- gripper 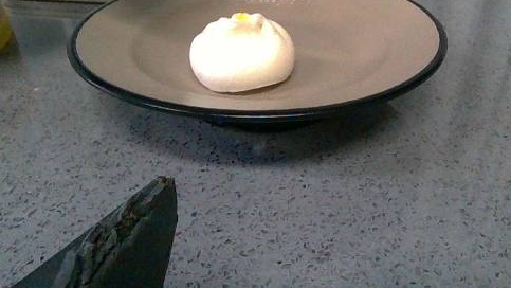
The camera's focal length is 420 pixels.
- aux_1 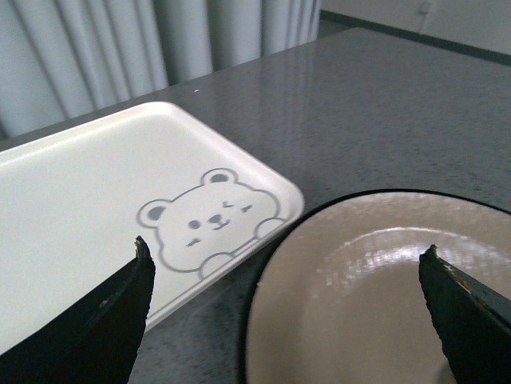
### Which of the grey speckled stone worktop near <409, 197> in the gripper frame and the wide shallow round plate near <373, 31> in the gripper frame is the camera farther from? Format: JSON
{"answer": "wide shallow round plate"}

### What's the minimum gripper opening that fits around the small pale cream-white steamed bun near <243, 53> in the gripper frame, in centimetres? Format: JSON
{"answer_cm": 5.7}

